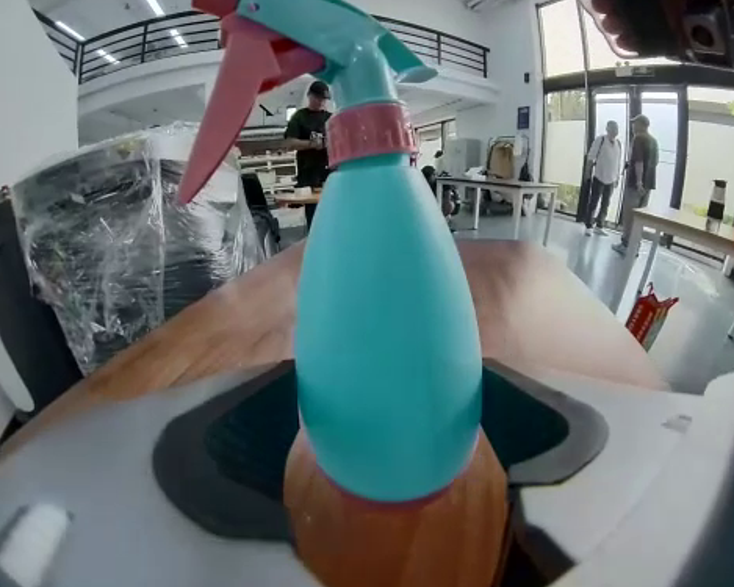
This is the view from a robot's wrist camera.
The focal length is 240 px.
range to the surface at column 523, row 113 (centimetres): 301.5
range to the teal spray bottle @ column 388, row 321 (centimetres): 6.1
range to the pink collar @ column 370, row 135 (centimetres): 5.7
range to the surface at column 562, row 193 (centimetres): 319.3
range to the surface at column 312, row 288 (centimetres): 6.9
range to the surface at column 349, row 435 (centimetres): 7.1
